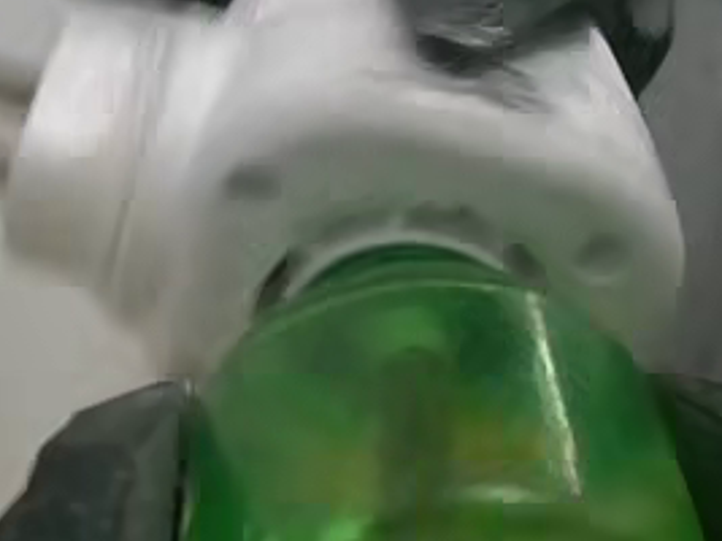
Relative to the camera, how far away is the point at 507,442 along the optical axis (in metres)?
0.07

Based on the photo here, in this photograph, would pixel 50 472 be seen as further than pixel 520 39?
No

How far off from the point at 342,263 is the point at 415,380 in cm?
2.6

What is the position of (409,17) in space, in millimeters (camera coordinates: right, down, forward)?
(4, -25, 106)

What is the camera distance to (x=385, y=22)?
0.11 m

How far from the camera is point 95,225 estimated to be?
11.5 cm

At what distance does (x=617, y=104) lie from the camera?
0.11m

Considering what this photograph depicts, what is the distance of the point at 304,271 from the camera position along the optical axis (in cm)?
10.5

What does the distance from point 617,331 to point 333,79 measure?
4.0 centimetres

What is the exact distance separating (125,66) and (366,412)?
0.06 metres

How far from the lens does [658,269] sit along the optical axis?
10.9 centimetres

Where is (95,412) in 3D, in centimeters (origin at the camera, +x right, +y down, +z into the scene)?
(-2.2, 1.2, 8.7)

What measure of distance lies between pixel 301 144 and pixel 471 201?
1.7cm

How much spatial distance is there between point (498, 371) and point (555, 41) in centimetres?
4.4

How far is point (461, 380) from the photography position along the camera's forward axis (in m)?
0.08

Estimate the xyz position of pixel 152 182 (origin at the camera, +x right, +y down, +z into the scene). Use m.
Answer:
(-0.022, -0.009, 0.111)

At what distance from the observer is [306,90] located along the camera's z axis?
3.91 inches

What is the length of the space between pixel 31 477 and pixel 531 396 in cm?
3.7

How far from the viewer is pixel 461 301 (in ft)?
0.29
